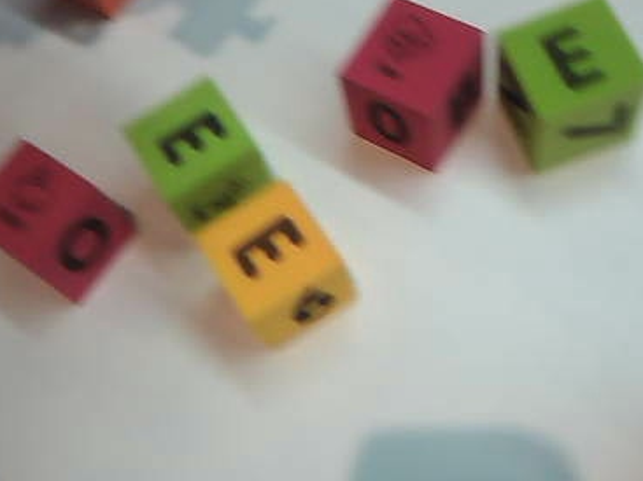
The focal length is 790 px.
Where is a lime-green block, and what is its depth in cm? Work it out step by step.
Pixel: (193, 146)
Edges: (154, 181), (242, 127)
Span in the image = sqrt((242 - 154)**2 + (181 - 127)**2) = 103 px
Physical span ~ 4.8 cm
Depth = focal length * physical span / span in the image = 790 * 4.8 / 103 = 36.8 cm
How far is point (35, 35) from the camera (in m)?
0.486
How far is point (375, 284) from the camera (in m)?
0.388
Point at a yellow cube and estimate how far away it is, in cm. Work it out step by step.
Pixel: (270, 252)
Edges: (239, 206), (313, 320)
Span in the image = sqrt((313 - 239)**2 + (320 - 206)**2) = 136 px
Physical span ~ 6.3 cm
Depth = focal length * physical span / span in the image = 790 * 6.3 / 136 = 36.6 cm
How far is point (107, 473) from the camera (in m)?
0.380
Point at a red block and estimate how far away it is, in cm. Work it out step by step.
Pixel: (37, 209)
Edges: (20, 260), (81, 177)
Span in the image = sqrt((81 - 20)**2 + (260 - 177)**2) = 103 px
Physical span ~ 4.9 cm
Depth = focal length * physical span / span in the image = 790 * 4.9 / 103 = 37.6 cm
